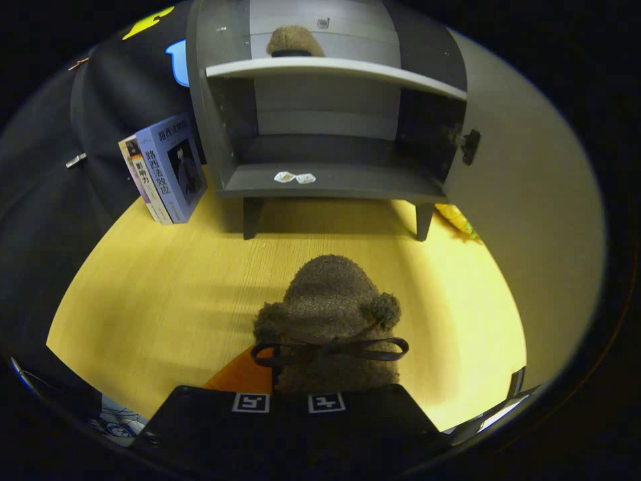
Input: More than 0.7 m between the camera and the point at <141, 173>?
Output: No
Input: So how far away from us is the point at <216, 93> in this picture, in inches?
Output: Estimated at 7.7 in.
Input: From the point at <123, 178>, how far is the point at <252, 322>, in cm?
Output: approx 84.1 cm
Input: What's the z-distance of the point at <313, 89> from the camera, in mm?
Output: About 401 mm.
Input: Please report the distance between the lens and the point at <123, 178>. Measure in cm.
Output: 56.0 cm from the camera.
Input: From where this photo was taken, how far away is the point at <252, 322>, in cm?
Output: It's about 25.8 cm away.
